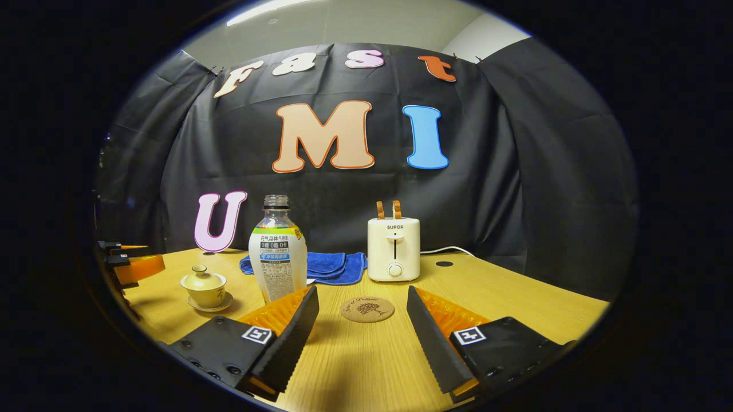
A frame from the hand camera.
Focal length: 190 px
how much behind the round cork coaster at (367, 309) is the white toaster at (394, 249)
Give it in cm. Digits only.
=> 12.5
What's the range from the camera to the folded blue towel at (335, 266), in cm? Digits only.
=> 48.0
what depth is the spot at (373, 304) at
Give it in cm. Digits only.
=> 29.9
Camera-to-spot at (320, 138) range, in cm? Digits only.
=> 59.3
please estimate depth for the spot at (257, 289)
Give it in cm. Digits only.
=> 32.3
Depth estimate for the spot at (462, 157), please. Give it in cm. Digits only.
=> 62.1
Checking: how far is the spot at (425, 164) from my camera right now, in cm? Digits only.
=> 63.1
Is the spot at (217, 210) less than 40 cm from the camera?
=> no
